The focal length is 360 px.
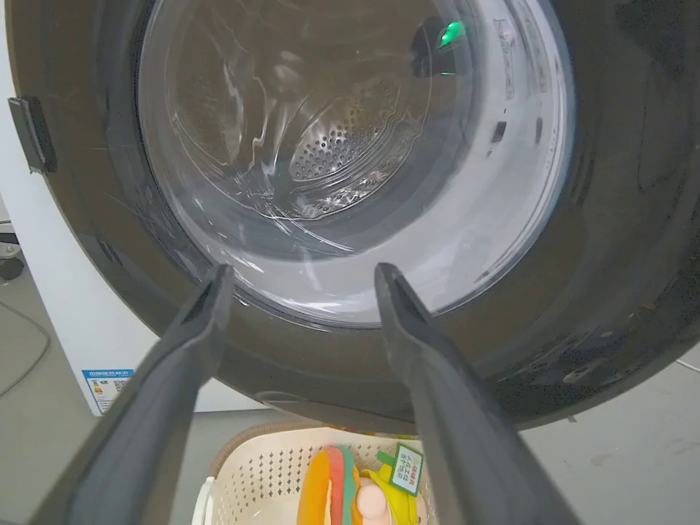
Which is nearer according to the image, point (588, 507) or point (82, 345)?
point (82, 345)

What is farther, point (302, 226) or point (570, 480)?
point (570, 480)

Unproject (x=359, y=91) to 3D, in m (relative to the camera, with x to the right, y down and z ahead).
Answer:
(0.008, -0.175, 0.362)

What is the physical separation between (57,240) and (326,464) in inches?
15.39

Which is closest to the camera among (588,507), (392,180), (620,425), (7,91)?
(7,91)

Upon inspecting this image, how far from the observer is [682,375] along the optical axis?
0.820 metres

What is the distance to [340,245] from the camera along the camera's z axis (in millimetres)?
426

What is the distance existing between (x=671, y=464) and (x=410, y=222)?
663 mm

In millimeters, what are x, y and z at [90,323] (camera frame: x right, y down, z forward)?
(-318, 76, 403)

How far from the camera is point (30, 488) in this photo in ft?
1.443

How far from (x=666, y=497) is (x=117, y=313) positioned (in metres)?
0.865

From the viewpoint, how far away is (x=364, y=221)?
42.3 centimetres

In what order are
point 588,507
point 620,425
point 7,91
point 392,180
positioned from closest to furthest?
point 7,91
point 392,180
point 588,507
point 620,425

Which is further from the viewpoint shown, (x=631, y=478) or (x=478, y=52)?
(x=631, y=478)

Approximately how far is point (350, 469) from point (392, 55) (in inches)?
17.79

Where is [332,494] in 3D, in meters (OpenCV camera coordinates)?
(-0.020, 0.260, 0.400)

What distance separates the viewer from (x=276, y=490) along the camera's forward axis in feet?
1.561

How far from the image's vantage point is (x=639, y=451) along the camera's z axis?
2.147 ft

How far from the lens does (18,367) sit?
581 millimetres

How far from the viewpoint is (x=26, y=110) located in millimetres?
234

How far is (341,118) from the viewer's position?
375 mm

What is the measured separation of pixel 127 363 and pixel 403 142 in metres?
0.452

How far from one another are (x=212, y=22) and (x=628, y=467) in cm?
87.3
